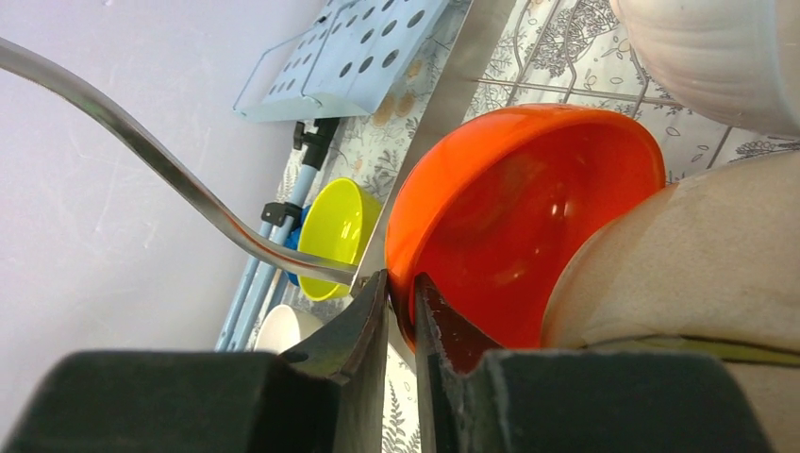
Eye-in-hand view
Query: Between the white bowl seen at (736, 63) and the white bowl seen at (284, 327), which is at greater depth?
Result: The white bowl seen at (284, 327).
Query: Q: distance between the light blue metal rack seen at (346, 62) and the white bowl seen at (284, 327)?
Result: 28 cm.
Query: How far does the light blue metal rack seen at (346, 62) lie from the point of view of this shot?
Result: 42 cm.
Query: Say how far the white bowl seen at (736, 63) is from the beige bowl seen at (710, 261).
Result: 6 cm.
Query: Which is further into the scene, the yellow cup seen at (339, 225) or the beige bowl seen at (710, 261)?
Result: The yellow cup.
